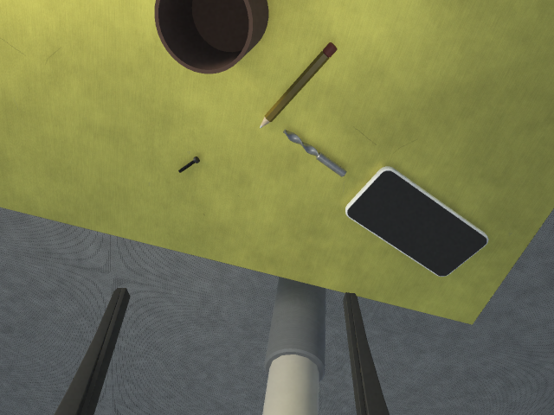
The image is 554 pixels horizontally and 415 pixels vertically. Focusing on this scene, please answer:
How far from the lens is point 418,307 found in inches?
20.37

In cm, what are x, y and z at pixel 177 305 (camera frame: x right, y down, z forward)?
(-47.7, 46.9, 188.8)

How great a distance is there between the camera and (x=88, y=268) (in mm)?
1831

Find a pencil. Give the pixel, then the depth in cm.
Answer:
(299, 83), 38.1 cm

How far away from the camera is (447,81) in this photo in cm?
37.3

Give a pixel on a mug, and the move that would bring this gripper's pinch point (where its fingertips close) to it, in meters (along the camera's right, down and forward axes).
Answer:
(210, 31), offset (-0.048, -0.195, 0.233)

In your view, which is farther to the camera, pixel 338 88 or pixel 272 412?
pixel 272 412

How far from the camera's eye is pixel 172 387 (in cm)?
222.5

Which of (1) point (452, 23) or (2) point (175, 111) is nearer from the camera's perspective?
(1) point (452, 23)

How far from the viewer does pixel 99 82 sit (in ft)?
1.35

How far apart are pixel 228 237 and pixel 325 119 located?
19.1cm

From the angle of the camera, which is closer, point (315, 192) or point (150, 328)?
point (315, 192)

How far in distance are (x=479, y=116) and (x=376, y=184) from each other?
0.12 metres

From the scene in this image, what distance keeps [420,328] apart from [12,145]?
5.716ft

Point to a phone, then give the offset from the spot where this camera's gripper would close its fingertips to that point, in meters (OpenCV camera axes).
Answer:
(415, 222), offset (0.169, -0.013, 0.307)

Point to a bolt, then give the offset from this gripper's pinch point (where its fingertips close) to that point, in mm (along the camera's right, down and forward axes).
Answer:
(190,164), offset (-83, -78, 305)

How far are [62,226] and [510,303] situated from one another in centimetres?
193.5

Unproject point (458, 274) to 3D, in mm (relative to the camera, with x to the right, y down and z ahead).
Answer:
(222, 82, 484)

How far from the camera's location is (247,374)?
6.862 feet

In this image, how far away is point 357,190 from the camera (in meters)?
0.44

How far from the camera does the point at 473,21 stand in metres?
0.35
